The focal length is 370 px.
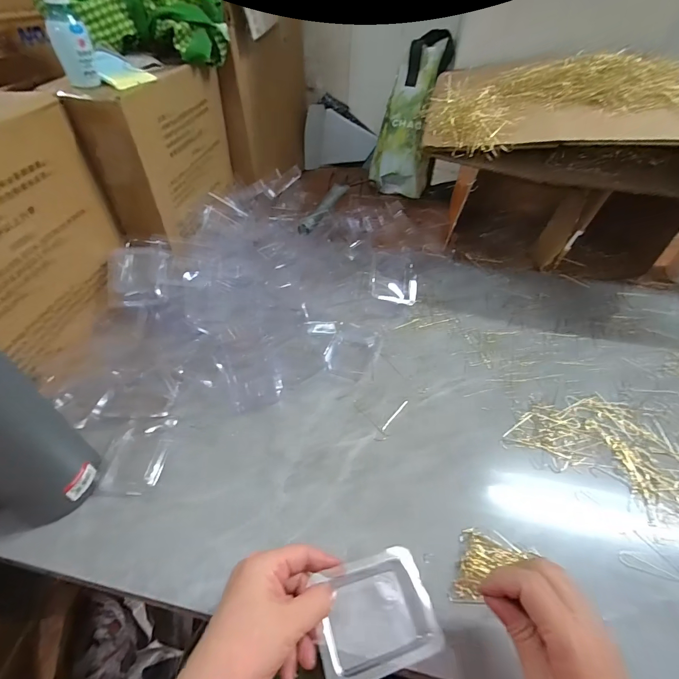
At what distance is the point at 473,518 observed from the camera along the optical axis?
1.233ft

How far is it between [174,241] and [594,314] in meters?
0.691

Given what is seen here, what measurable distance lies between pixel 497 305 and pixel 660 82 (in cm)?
37.6

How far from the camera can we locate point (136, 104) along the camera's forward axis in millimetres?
450

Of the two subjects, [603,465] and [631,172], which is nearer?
[603,465]

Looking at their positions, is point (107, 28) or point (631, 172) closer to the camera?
point (107, 28)

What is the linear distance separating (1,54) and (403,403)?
2.463 feet

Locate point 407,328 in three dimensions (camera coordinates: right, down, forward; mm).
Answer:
(104, -17, 566)

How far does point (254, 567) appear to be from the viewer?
10.59 inches

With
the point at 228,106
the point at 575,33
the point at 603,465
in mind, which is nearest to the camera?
the point at 603,465

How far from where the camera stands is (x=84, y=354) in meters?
0.450

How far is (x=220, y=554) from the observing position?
1.153 ft

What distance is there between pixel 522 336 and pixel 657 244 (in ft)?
0.979

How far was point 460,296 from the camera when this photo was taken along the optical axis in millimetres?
631

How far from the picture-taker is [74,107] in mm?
435

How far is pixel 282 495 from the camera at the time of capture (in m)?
0.389

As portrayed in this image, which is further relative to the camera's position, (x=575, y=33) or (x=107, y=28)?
(x=575, y=33)

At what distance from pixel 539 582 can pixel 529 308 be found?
1.507 ft

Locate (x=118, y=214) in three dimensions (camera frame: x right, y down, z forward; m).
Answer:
(-0.322, -0.183, 0.540)

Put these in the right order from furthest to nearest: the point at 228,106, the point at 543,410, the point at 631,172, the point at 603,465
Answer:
the point at 228,106 → the point at 631,172 → the point at 543,410 → the point at 603,465

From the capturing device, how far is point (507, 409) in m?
0.473

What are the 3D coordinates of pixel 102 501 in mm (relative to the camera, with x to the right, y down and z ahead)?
(-243, 167, 380)

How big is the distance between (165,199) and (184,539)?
1.466 ft
